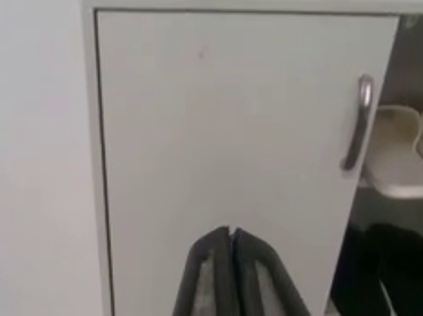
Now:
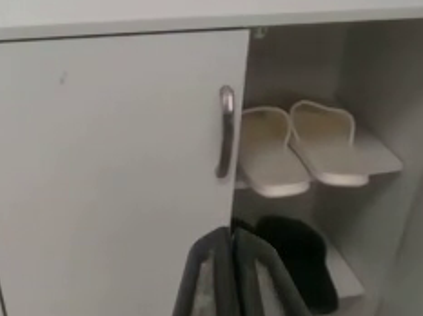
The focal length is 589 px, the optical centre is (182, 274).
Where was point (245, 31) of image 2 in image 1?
[395, 19]
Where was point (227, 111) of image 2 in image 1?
[363, 103]
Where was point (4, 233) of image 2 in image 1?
[124, 203]
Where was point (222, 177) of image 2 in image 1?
[347, 169]
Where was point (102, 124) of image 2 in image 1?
[235, 103]
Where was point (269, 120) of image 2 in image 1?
[398, 121]
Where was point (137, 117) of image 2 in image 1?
[270, 99]
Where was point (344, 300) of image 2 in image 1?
out of view
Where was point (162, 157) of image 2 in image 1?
[289, 143]
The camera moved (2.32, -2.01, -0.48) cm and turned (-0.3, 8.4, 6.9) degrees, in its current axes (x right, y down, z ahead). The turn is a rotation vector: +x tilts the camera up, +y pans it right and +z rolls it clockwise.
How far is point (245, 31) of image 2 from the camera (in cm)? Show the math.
Match in image 1: (395, 19)
Lens distortion: small
With the camera's turn undone = (395, 19) rotated by (0.3, -8.4, -6.9) degrees = (272, 7)
Parallax in x = 272 − 245 = 27 px
Pixels from centre = 272 − 182 = 90 px
Depth = (focal length × move right − pixels from centre × move ahead) ÷ parallax = (589 × 2.32 − 90 × (-0.48)) ÷ 27 = (1366.48 − (-43.2)) ÷ 27 = 1409.68 ÷ 27 = 52.2 cm
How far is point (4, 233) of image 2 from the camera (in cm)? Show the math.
Match in image 1: (124, 203)
Lens distortion: small
With the camera's turn undone = (124, 203) rotated by (0.3, -8.4, -6.9) degrees = (26, 211)
Parallax in x = 26 − 4 = 22 px
Pixels from centre = 26 − 182 = -156 px
Depth = (focal length × move right − pixels from centre × move ahead) ÷ parallax = (589 × 2.32 − (-156) × (-0.48)) ÷ 22 = (1366.48 − 74.88) ÷ 22 = 1291.6 ÷ 22 = 58.7 cm
